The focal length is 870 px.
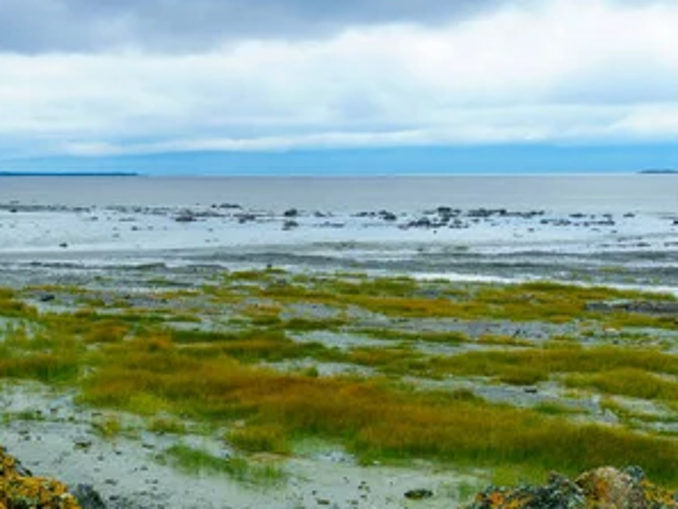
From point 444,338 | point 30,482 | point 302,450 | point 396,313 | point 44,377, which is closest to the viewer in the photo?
point 30,482

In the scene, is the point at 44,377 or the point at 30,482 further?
the point at 44,377

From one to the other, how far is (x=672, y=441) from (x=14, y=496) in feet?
50.8

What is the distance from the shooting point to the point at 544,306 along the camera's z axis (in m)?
49.3

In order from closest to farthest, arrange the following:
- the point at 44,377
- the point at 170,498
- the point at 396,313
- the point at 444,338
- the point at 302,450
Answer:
the point at 170,498, the point at 302,450, the point at 44,377, the point at 444,338, the point at 396,313

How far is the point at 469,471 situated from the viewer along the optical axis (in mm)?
20182

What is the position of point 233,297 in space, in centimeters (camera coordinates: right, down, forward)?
(-639, 271, 5333)

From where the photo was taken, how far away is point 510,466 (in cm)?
2044

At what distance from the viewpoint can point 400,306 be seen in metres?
48.8

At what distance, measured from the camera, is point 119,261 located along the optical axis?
8081cm

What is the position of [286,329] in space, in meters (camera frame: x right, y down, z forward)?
(-2.47, 3.62, 41.20)

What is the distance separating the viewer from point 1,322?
41784 millimetres

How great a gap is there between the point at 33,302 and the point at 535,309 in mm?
28833

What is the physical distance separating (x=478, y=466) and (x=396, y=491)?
2.71 metres

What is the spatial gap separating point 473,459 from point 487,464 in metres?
0.43

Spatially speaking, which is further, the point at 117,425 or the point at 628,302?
the point at 628,302

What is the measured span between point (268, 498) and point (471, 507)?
6.94 m

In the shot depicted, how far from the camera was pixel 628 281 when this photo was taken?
2523 inches

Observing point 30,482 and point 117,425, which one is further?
point 117,425

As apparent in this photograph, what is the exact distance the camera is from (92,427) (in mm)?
23569

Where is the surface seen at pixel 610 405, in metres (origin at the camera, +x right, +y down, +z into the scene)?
(8.48, 4.71, 26.44)

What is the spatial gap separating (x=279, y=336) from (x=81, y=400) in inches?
506

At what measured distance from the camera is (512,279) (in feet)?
217
